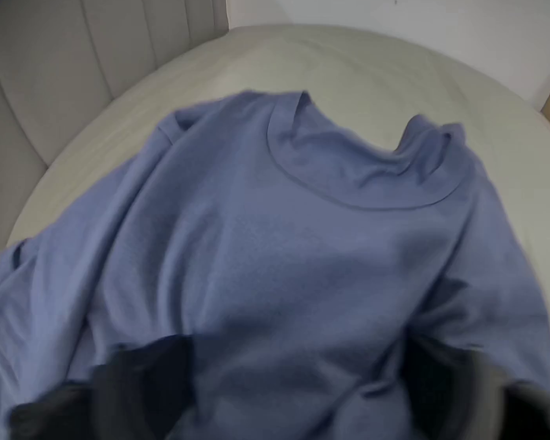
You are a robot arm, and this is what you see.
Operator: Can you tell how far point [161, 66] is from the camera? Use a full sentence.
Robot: In this image, the depth of point [161, 66] is roughly 352 mm.
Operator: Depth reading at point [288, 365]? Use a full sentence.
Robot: From where the picture was taken, point [288, 365] is about 72 mm away.
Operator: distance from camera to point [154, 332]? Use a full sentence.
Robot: The camera sees point [154, 332] at a depth of 86 mm.
